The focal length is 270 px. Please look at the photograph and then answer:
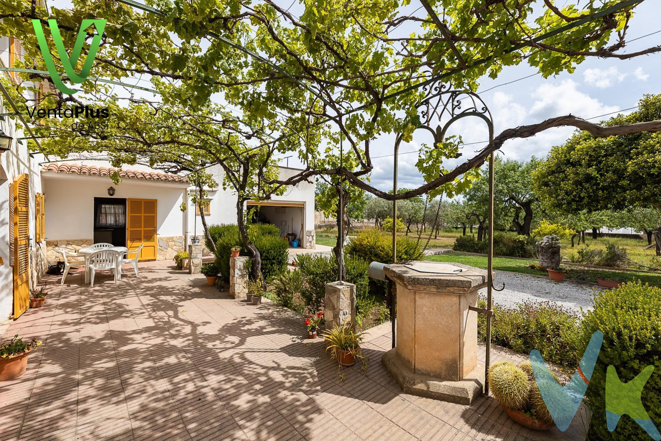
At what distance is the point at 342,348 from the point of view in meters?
3.55

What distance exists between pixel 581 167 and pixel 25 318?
15097 millimetres

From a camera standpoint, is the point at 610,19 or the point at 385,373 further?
the point at 385,373

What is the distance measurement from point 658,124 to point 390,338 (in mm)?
3812

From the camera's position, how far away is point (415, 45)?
347 cm

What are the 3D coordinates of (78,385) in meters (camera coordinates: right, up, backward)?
(-2.85, -1.86, -3.10)

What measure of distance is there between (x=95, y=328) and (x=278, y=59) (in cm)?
519

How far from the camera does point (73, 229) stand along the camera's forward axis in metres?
9.12

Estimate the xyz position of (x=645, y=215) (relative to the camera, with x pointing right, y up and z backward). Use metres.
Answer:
(17.01, 0.29, -14.81)

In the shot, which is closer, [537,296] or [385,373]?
[385,373]

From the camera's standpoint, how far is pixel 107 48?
388cm

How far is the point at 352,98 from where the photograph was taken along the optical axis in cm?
442

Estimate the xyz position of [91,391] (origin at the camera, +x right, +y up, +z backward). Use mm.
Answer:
(-2609, -1863, -2990)

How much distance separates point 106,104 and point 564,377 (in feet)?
27.0

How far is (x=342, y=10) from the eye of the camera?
2.88m

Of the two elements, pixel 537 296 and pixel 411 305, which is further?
pixel 537 296

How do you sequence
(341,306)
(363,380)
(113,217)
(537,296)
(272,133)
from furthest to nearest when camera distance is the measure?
1. (113,217)
2. (537,296)
3. (272,133)
4. (341,306)
5. (363,380)

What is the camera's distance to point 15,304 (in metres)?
4.77

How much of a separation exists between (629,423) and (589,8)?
3478 millimetres

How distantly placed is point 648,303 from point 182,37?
4.67 m

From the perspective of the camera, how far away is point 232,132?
273 inches

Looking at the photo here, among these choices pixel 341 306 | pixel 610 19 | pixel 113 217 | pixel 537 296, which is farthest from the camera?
pixel 113 217

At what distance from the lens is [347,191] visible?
15.4 feet
